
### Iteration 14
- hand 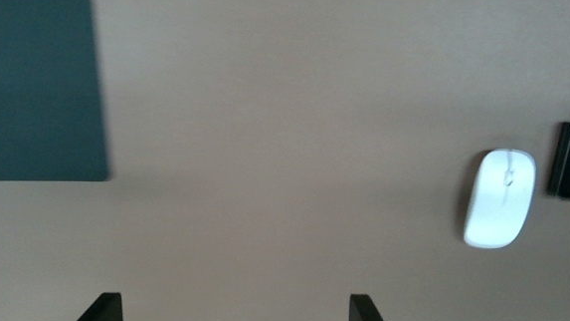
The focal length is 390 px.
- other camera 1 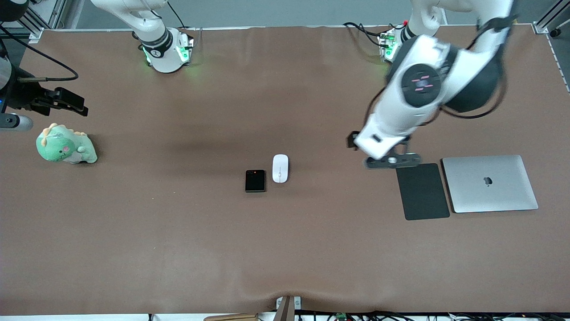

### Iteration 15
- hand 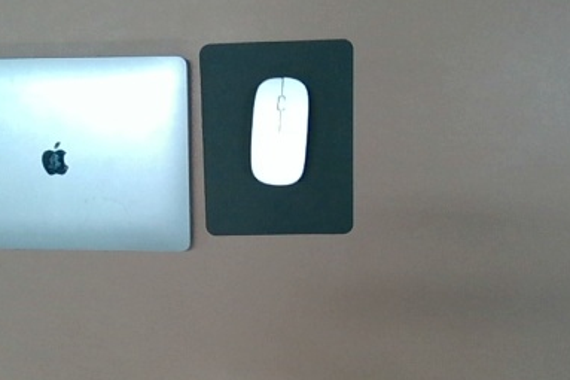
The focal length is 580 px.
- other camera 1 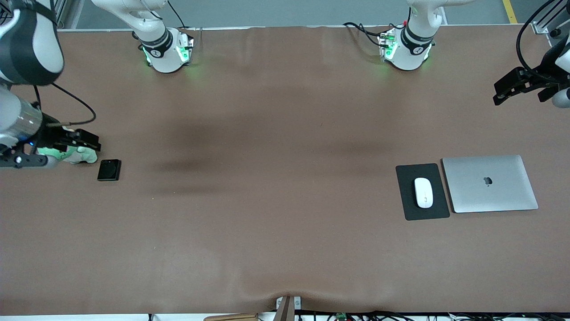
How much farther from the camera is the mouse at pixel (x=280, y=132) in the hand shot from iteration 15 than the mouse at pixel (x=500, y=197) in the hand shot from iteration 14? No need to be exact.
21 cm
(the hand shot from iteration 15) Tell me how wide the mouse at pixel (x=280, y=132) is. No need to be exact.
~6 cm
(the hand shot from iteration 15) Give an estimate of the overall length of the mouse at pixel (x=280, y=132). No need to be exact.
~11 cm
